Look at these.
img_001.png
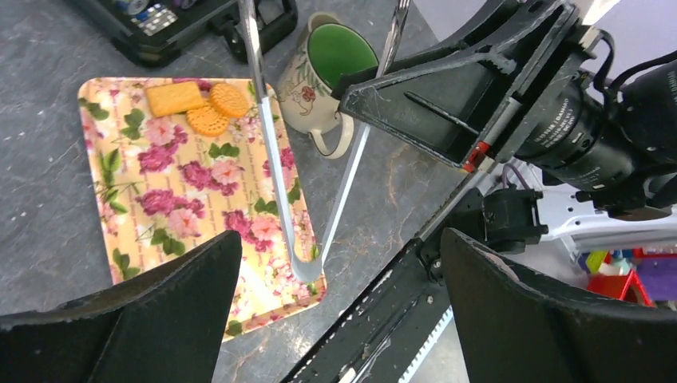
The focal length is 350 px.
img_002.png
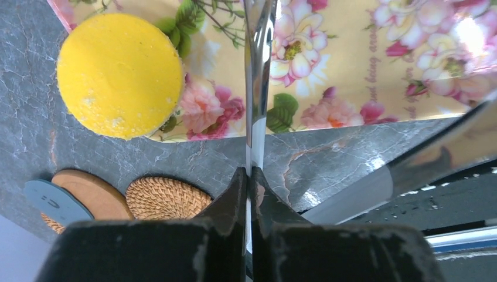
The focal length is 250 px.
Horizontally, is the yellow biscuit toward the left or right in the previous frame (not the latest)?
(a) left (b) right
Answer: a
